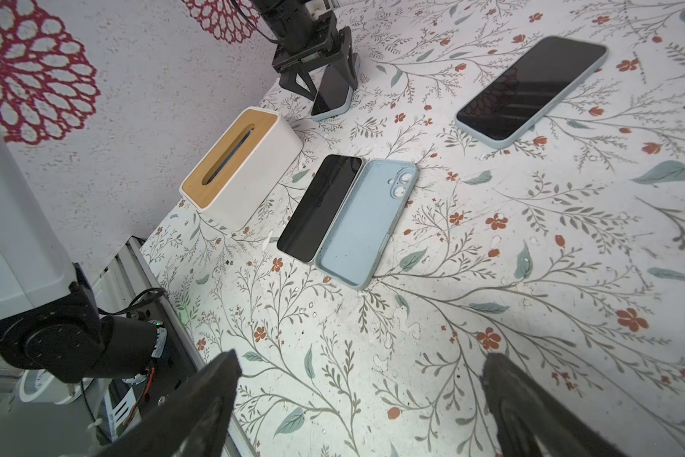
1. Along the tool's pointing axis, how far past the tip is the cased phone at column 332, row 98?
Roughly 424 millimeters.
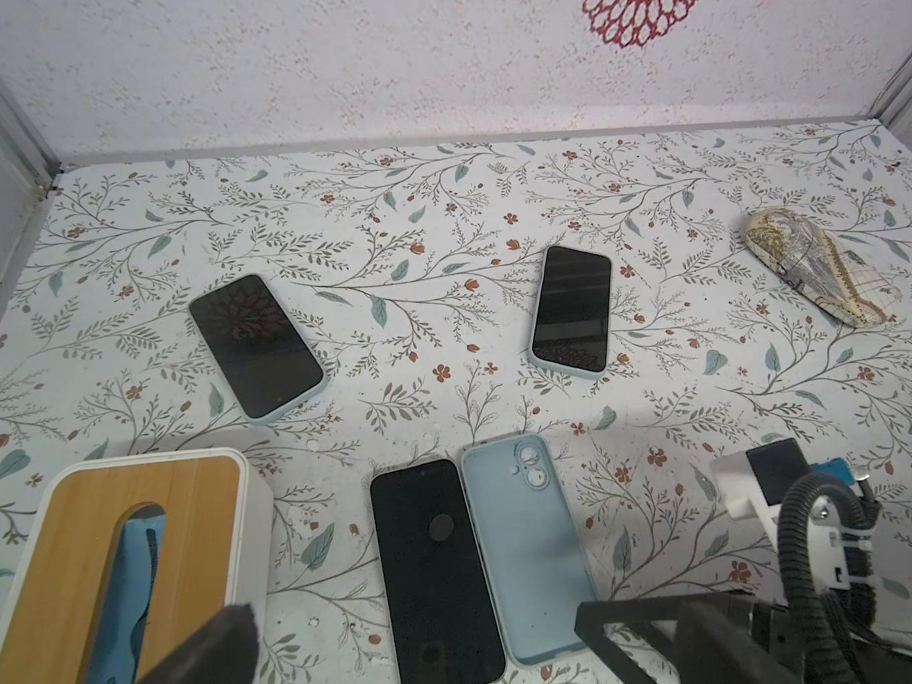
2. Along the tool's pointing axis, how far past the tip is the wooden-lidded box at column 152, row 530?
Roughly 144 millimeters.
